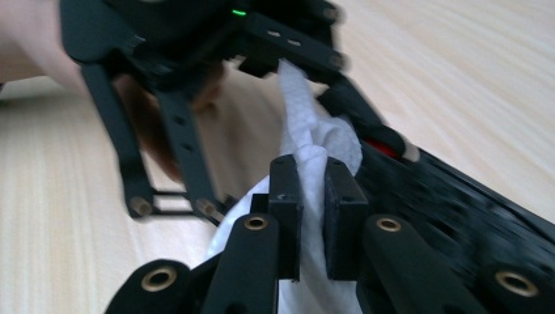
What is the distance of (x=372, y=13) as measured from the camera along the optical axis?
0.24 metres

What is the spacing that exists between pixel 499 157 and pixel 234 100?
0.17m

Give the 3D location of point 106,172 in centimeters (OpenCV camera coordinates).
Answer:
(-10.8, 1.0, 18.0)

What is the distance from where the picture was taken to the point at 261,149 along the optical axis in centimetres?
17.6

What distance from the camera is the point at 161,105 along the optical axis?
10.6 cm

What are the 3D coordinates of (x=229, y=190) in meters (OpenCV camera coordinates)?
(-0.027, 0.019, 0.163)

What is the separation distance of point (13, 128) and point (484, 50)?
351 mm

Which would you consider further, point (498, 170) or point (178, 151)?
point (498, 170)

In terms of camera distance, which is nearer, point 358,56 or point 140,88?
point 140,88

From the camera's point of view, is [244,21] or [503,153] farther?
[503,153]

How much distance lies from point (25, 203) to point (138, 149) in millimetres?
132

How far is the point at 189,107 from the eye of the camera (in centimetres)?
10.9

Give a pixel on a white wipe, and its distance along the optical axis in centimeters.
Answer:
[323, 140], 10.3 centimeters

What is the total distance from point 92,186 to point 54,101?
10.1 cm

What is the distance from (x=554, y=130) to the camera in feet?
0.53

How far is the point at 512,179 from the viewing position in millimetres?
148

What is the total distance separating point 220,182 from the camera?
6.54 inches

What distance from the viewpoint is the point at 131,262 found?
0.479 feet
